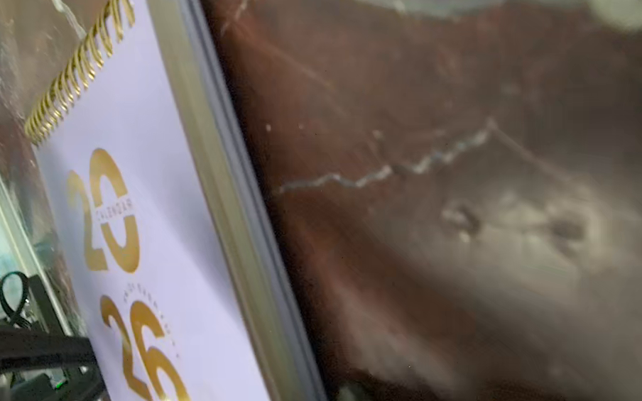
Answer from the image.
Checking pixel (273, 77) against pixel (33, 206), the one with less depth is pixel (273, 77).
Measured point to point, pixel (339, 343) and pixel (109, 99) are 7.8 centimeters apart.
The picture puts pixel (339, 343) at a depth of 10.5 centimeters.
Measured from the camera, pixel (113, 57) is 10.6 centimeters away.
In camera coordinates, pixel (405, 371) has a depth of 9.4 centimeters.
